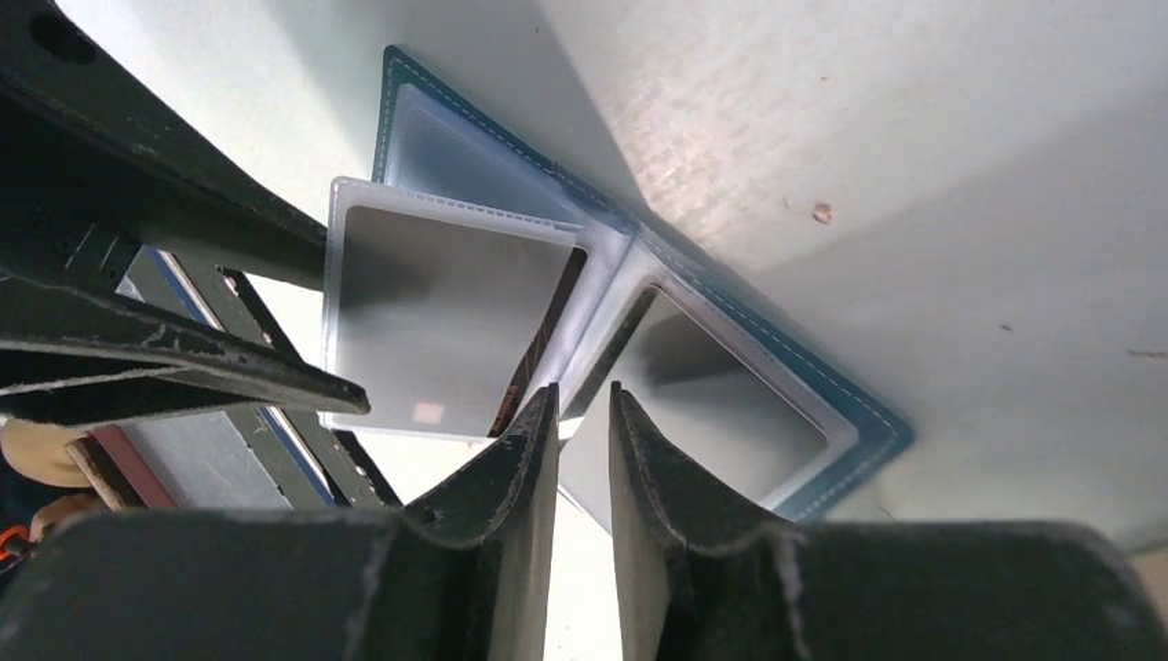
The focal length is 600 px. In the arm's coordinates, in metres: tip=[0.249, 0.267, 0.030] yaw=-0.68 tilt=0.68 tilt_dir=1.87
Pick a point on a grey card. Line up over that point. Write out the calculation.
Grey card: pixel (441, 310)
Where the gripper would land: (610, 373)
Error right in the picture: about -0.034 m
Error up in the picture: about 0.020 m
Picture right, in the arm's axes = (cos(yaw), sin(yaw)) = (cos(-0.68), sin(-0.68)) = (0.778, -0.629)
Picture up, in the arm's axes = (-sin(yaw), cos(yaw)) = (0.629, 0.778)
Move = error right * picture right + error up * picture up = -0.034 * (0.778, -0.629) + 0.020 * (0.629, 0.778) = (-0.014, 0.037) m
New position = tip + move = (0.249, 0.267) + (-0.014, 0.037) = (0.235, 0.304) m
Distance to move = sqrt((-0.014)^2 + 0.037^2) = 0.040 m
Lined up already (within 0.02 m)? 0.040 >= 0.02, so no
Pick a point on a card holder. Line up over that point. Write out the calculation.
Card holder: pixel (744, 400)
Where the gripper would land: (610, 373)
Error right in the picture: about 0.037 m
Error up in the picture: about 0.007 m (measured parallel to the ground, though from here the point appears below the landing spot)
Picture right, in the arm's axes = (cos(yaw), sin(yaw)) = (cos(-0.68), sin(-0.68)) = (0.778, -0.629)
Picture up, in the arm's axes = (-sin(yaw), cos(yaw)) = (0.629, 0.778)
Move = error right * picture right + error up * picture up = 0.037 * (0.778, -0.629) + 0.007 * (0.629, 0.778) = (0.033, -0.018) m
New position = tip + move = (0.249, 0.267) + (0.033, -0.018) = (0.282, 0.249) m
Distance to move = sqrt(0.033^2 + (-0.018)^2) = 0.038 m
Lined up already (within 0.02 m)? 0.038 >= 0.02, so no
